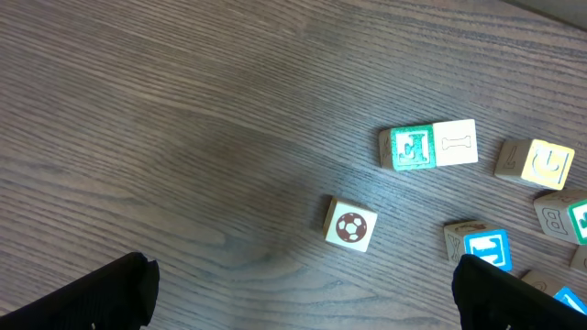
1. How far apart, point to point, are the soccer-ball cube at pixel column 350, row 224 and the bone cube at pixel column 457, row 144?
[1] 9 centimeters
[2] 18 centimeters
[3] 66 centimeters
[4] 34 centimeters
[1] 9 centimeters
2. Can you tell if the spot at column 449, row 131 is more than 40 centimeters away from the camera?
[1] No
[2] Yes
[1] No
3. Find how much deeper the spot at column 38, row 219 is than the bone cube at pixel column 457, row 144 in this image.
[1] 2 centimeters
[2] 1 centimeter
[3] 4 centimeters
[3] 4 centimeters
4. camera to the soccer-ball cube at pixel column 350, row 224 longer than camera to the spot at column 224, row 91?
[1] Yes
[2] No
[2] No
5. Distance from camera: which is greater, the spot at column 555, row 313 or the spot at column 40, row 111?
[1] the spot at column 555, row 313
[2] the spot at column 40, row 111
[2] the spot at column 40, row 111
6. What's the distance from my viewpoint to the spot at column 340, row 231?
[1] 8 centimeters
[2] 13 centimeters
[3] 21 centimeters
[3] 21 centimeters
